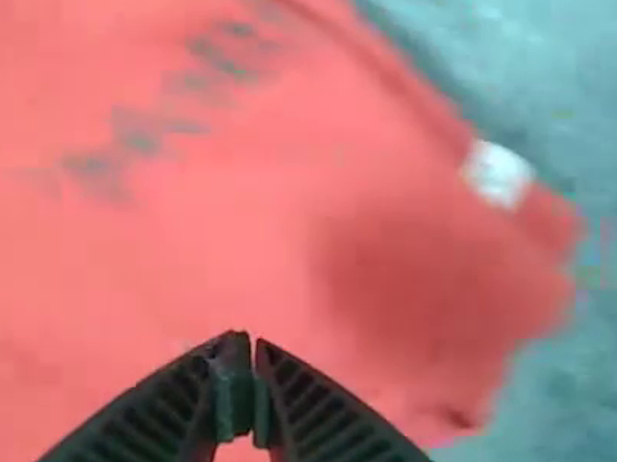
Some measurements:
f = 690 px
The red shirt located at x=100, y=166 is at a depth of 7 inches.
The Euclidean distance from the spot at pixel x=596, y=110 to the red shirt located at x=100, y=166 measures 5 inches.
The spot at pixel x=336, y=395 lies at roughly 4 inches from the camera.
